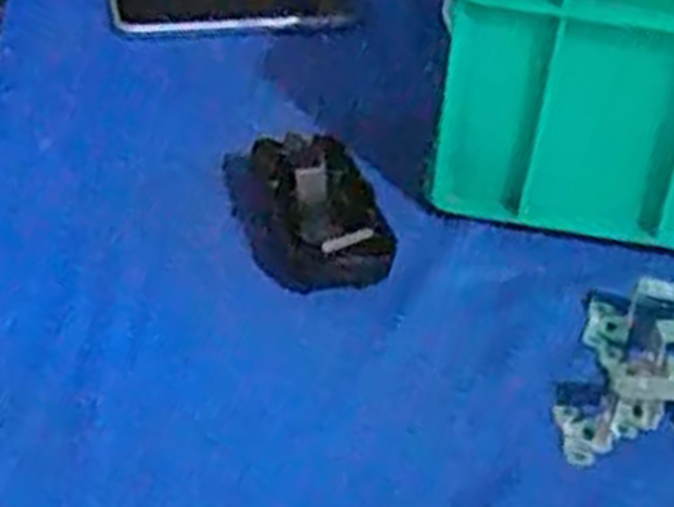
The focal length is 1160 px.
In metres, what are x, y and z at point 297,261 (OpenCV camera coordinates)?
(-0.020, 0.004, 0.572)

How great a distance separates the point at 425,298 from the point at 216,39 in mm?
282

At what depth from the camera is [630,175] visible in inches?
23.27

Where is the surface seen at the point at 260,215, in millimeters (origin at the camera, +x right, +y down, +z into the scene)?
(-40, -20, 603)

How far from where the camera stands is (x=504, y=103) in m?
0.58

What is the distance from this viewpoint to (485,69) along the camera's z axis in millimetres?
569

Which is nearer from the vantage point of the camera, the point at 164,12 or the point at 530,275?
the point at 530,275

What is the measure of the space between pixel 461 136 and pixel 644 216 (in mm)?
101

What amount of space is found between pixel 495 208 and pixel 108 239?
0.662 feet

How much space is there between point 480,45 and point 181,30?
26.9 centimetres

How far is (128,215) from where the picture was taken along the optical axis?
0.61 meters

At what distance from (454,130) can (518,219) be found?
0.06m

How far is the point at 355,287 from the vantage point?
0.56m

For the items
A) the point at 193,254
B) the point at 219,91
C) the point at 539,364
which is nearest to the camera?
the point at 539,364

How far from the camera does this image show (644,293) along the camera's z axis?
0.54 metres

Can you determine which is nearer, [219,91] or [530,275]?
[530,275]

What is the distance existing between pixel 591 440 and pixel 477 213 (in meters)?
0.16

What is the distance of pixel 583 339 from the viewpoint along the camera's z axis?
55.1cm

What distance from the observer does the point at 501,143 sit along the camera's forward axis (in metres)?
0.59

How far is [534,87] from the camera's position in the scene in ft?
1.87

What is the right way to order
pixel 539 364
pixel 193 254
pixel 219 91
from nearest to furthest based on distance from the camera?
pixel 539 364 < pixel 193 254 < pixel 219 91

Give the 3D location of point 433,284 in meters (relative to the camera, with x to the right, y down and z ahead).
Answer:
(0.047, 0.015, 0.577)

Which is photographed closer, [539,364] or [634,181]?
[539,364]
